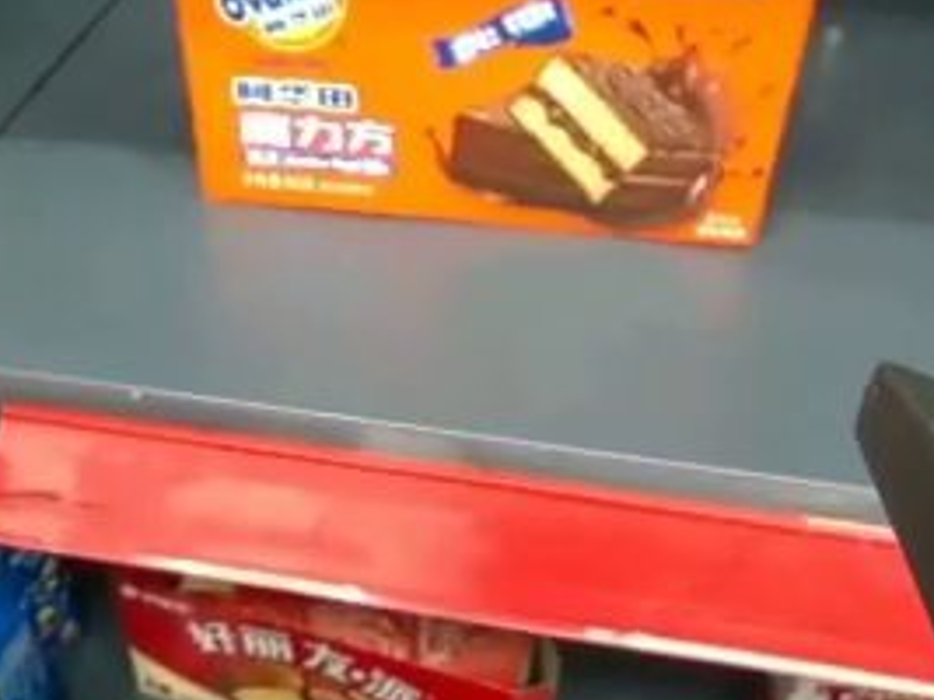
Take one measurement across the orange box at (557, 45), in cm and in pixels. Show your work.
Real span ~ 17.7 cm
Endpoints: (185, 32), (803, 55)
Apparent span = sqrt((803 - 185)**2 + (55 - 32)**2) = 618 px
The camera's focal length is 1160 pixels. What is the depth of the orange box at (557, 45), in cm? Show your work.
Depth = focal length * real span / apparent span = 1160 * 17.7 / 618 = 33.2 cm
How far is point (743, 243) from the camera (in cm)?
35.9
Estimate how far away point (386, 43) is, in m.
0.34
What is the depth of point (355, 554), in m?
0.30
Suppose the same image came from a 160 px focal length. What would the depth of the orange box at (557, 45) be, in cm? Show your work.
Depth = focal length * real span / apparent span = 160 * 17.7 / 618 = 4.6 cm
